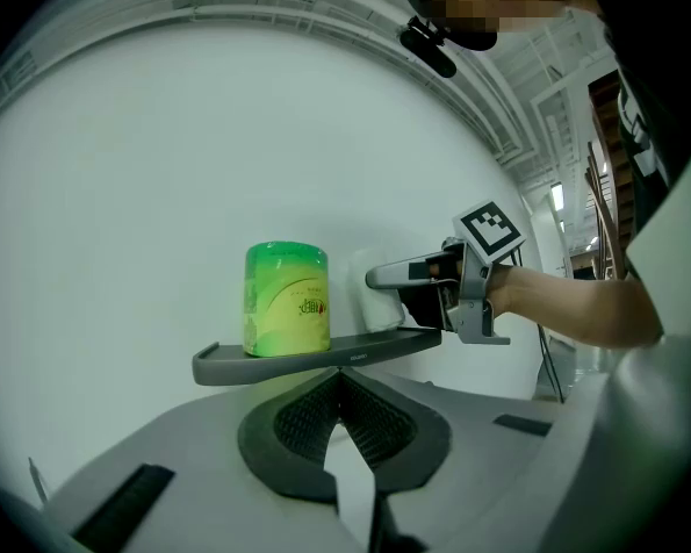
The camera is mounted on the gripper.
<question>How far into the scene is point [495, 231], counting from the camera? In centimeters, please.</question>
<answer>16.2cm</answer>
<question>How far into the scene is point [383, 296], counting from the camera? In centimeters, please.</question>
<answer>22.2cm</answer>
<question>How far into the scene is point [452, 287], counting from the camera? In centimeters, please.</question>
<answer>20.2cm</answer>
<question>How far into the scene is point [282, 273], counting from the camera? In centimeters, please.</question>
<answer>14.8cm</answer>
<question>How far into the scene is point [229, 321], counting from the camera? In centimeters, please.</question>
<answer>19.2cm</answer>
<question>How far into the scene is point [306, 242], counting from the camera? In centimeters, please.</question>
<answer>25.8cm</answer>
